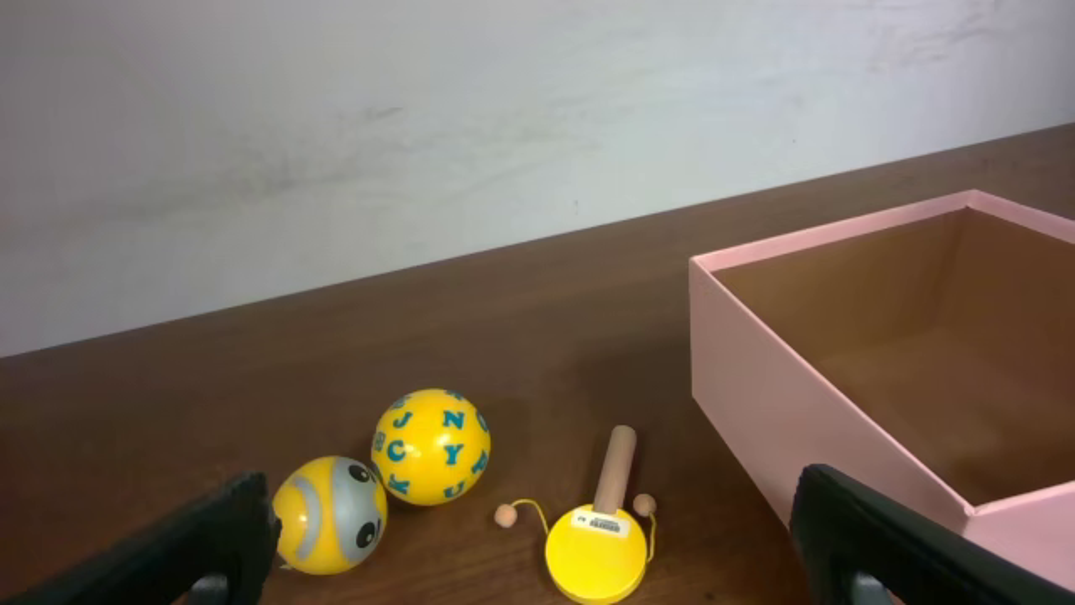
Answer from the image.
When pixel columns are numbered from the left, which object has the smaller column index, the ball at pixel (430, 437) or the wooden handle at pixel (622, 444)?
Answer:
the ball
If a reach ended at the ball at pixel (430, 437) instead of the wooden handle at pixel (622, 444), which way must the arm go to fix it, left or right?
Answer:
right
